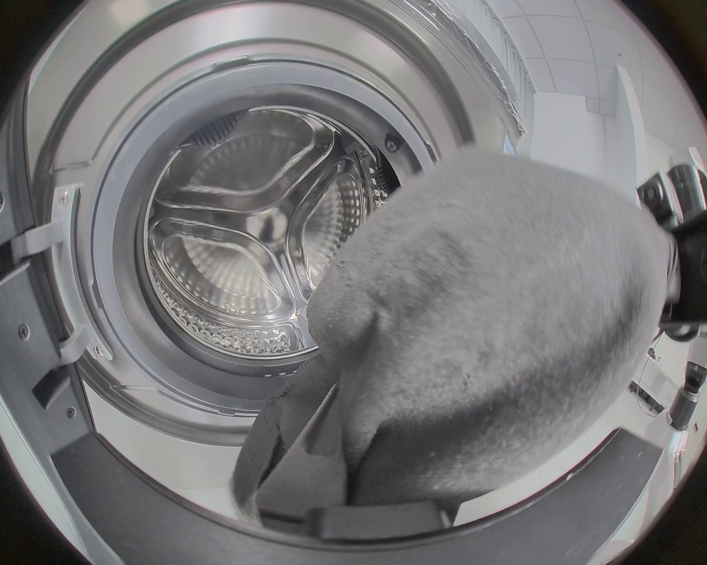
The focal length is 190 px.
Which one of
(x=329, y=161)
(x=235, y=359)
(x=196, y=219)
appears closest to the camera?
(x=235, y=359)

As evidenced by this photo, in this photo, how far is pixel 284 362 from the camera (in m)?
0.247

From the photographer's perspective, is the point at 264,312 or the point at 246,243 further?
the point at 264,312

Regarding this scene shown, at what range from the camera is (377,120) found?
0.381 ft

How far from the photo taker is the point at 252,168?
0.309 meters

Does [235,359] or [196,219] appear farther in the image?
[196,219]

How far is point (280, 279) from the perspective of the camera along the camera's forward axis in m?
0.429

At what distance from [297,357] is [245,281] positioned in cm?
23.6

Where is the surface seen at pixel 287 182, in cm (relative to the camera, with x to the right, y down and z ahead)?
(-13.2, -20.2, 34.6)

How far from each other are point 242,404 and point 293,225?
0.336 m

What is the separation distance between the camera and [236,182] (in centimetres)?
30.2

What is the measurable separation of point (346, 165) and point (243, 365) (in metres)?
0.445

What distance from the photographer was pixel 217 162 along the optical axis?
27.5cm

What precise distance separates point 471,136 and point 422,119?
7.4 centimetres

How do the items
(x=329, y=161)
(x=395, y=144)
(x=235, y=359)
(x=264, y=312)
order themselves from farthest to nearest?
(x=264, y=312) → (x=329, y=161) → (x=235, y=359) → (x=395, y=144)

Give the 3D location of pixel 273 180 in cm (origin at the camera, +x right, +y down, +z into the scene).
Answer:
(-15.8, -20.2, 33.2)

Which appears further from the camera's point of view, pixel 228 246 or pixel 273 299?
pixel 273 299

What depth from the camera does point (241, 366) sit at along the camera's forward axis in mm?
208

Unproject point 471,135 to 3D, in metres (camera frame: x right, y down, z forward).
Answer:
(0.129, -0.161, 0.155)

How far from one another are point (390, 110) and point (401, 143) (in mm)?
29

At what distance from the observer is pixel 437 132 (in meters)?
0.143

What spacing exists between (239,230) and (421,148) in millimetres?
349

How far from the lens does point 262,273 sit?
0.403 meters
